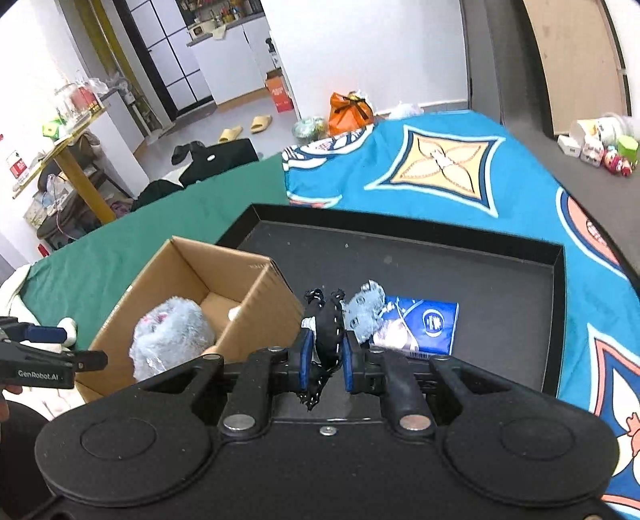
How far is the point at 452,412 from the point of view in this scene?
0.063 m

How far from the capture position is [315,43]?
107.9cm

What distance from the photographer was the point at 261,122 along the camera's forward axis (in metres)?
1.748

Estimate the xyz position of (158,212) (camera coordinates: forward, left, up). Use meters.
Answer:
(0.567, 0.346, 0.102)

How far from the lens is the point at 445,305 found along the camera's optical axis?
243 mm

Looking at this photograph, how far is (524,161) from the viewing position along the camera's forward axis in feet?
1.157

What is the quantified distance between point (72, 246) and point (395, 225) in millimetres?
868

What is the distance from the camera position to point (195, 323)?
0.859ft

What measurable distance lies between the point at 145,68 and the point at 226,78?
109.7 centimetres

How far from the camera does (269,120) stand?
5.913 ft

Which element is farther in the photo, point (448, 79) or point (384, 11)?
point (448, 79)

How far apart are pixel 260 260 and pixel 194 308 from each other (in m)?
0.097

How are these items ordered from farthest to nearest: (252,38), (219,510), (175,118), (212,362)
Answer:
(175,118) > (252,38) > (212,362) > (219,510)

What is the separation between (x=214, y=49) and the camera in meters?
1.906

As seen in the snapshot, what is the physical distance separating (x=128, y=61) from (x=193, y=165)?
7.783 feet

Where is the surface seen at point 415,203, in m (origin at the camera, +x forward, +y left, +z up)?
(0.371, -0.124, 0.074)

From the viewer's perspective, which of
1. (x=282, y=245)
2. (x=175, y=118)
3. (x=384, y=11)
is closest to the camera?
(x=282, y=245)

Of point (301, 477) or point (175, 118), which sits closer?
point (301, 477)

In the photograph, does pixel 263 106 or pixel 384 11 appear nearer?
pixel 384 11

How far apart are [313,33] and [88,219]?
1.439 metres

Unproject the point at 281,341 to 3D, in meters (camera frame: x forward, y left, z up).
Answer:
(0.249, 0.033, -0.070)

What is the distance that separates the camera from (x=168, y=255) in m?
0.301

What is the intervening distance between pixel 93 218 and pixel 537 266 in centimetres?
175.4
